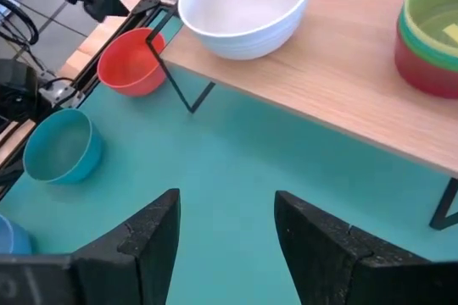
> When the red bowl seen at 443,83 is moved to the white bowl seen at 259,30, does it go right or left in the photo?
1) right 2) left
2
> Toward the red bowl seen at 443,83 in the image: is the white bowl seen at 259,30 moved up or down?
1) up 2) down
2
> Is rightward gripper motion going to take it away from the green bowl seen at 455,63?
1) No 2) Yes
1
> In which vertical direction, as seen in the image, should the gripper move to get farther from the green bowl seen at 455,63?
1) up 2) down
2
